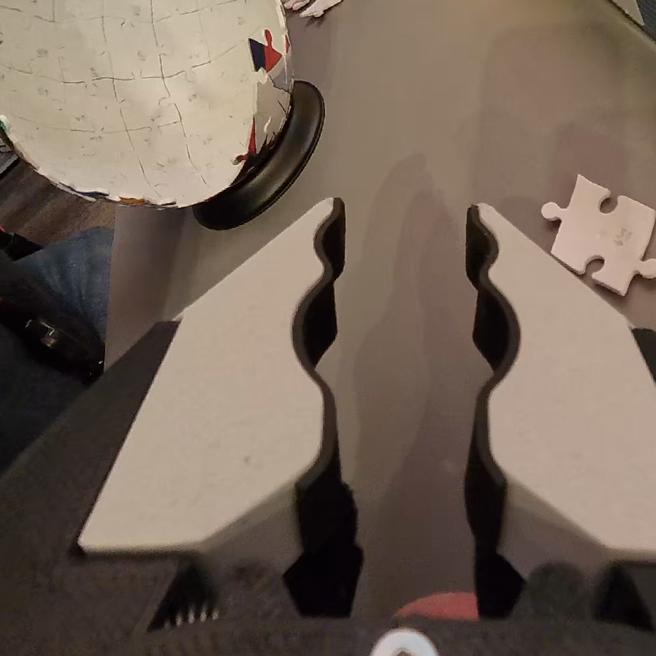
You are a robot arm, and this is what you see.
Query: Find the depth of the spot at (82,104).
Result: Roughly 28.6cm
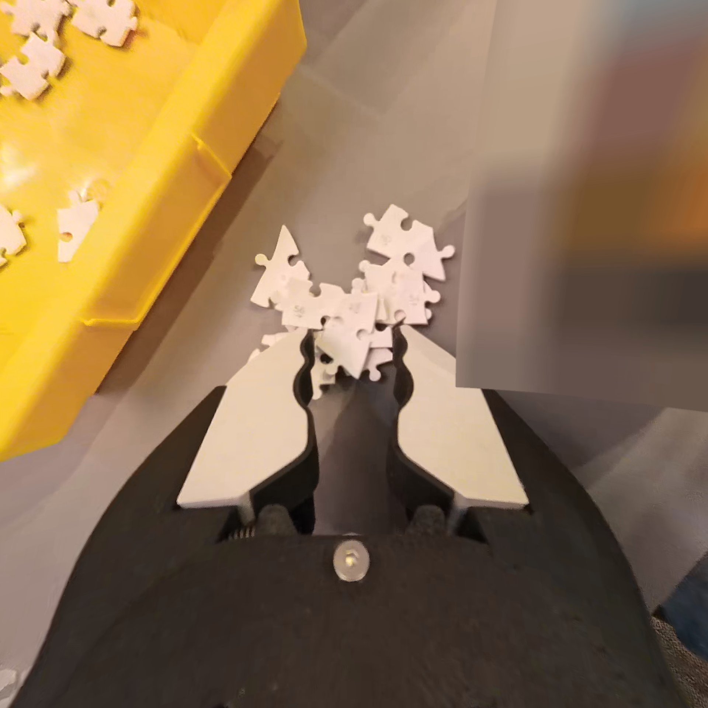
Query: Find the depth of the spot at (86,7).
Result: Roughly 15.5cm
